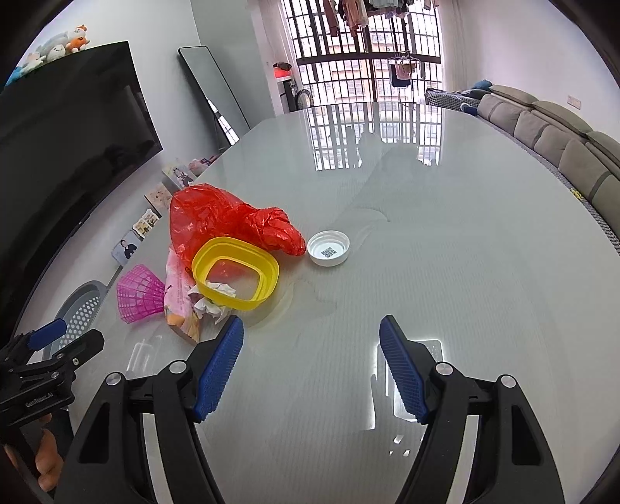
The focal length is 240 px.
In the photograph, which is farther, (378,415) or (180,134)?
(180,134)

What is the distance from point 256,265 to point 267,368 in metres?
0.10

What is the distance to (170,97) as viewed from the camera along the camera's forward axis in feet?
3.82

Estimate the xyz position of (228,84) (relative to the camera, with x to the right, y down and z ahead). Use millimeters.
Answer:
(-744, -1621, 1599)

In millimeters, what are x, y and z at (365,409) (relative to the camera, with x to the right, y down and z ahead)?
(35, 94, 131)

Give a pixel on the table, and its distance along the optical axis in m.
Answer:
[446, 271], 0.193 m

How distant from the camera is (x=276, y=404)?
0.14 meters

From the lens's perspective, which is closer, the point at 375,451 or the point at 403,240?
the point at 375,451

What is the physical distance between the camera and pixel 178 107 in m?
1.28

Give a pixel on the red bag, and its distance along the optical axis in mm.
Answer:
[217, 217], 220 mm

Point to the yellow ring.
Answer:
(235,273)

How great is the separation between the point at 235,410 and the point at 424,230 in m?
0.25

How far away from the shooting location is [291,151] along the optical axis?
0.47 m

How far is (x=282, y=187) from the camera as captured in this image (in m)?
0.35

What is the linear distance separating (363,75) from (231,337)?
4123 mm

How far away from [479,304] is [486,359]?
5.0cm

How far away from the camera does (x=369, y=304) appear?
18.7 centimetres

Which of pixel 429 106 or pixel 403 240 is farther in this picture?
pixel 429 106

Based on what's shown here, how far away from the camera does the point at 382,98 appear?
9.810ft

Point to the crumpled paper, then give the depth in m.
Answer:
(209, 309), 0.178 m

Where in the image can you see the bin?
(80, 310)

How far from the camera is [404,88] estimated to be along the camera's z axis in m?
2.55
